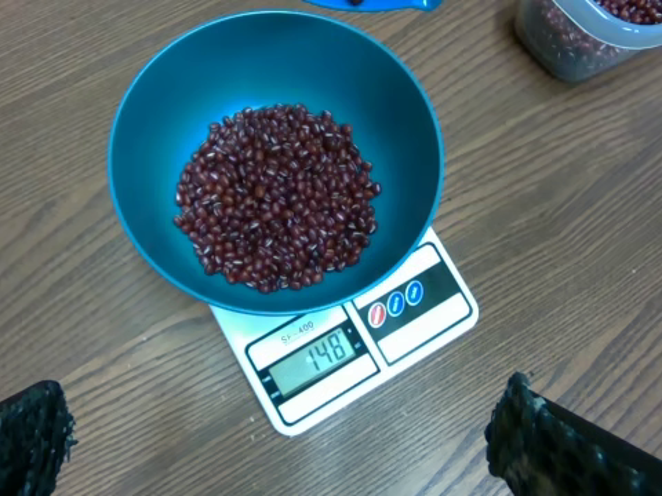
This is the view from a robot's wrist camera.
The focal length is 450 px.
How far ahead, along the approach direction, is the scale at pixel (316, 357) from the gripper fingers? Tell me briefly.
5.9 inches ahead.
How far does the TCP still need to travel forward to reach the level of the round deep blue bowl at pixel (261, 59)? Tell me briefly.
Looks like 8.8 inches.
Give the lateral move that would center the gripper on the scale at pixel (316, 357). Tell me briefly.
Looks like 0.7 inches right.
